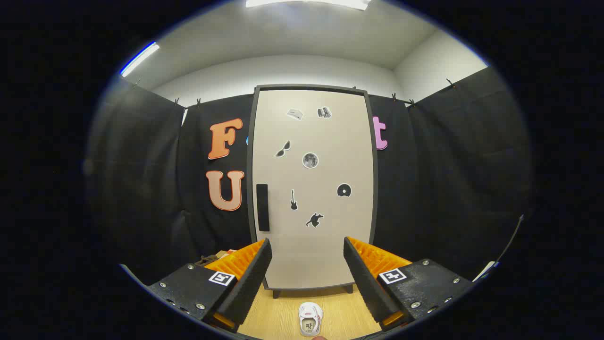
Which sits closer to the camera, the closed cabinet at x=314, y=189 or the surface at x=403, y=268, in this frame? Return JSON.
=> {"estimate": "surface at x=403, y=268"}
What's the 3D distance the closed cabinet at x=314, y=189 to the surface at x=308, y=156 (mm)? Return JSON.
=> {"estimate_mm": 101}
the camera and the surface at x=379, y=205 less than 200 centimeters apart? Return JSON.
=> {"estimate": true}
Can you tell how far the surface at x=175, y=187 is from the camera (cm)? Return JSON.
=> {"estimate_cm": 87.6}
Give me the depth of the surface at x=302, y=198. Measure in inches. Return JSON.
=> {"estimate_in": 16.1}
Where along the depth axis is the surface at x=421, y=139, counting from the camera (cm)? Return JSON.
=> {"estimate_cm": 88.0}
